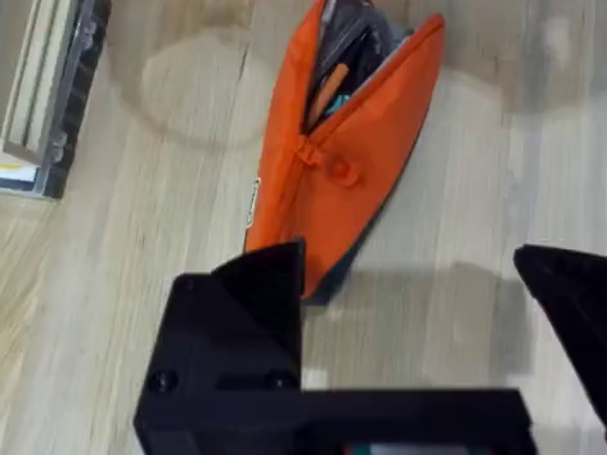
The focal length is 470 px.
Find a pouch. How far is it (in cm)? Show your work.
Pixel: (332, 163)
Opposite edges: (266, 125), (402, 168)
Apparent size = sqrt((402 - 266)^2 + (168 - 125)^2) = 143 px
Real size: about 10.3 cm
Depth = focal length * real size / apparent size = 470 * 10.3 / 143 = 33.9 cm
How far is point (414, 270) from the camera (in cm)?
36.3
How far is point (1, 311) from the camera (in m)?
0.403
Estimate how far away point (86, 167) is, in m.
0.416
